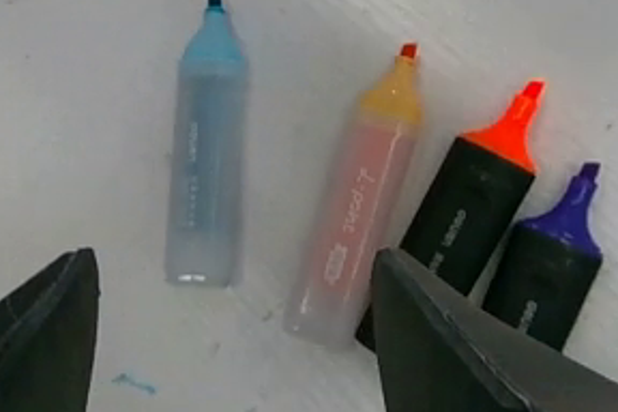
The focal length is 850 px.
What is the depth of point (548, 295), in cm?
25.0
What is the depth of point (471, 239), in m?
0.26
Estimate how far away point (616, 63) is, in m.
0.27
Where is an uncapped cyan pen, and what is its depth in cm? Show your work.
Position in the image: (209, 146)
Edges: (174, 139), (243, 143)
Size in pixels = √((243 - 174)² + (143 - 139)²) = 69 px
Actual size ≈ 2.5 cm
Depth = focal length × actual size / size in pixels = 850 × 2.5 / 69 = 30.8 cm
